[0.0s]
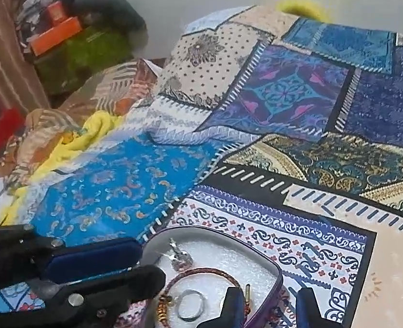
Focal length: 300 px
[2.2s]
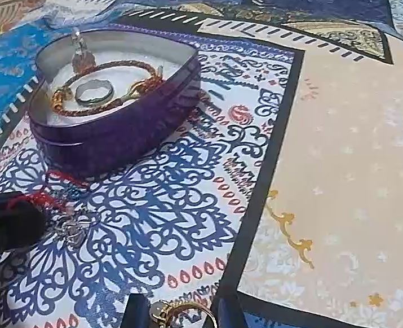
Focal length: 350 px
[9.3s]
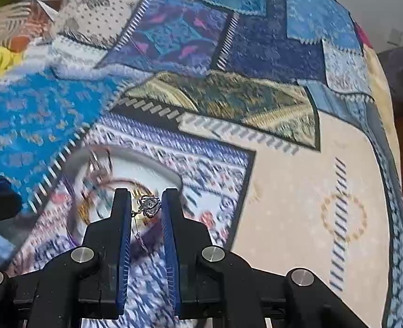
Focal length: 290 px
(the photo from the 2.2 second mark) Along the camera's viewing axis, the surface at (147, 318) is 4.0 in out.
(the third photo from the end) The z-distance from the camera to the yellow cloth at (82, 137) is 24.5 in.
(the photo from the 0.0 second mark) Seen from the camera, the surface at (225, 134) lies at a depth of 16.2 in.
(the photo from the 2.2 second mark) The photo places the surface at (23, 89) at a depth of 9.1 in.
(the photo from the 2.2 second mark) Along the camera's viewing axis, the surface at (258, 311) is 4.6 in out.
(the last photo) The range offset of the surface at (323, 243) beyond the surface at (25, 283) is 7.0 in.
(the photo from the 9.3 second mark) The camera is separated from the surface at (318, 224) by 10.0 in.
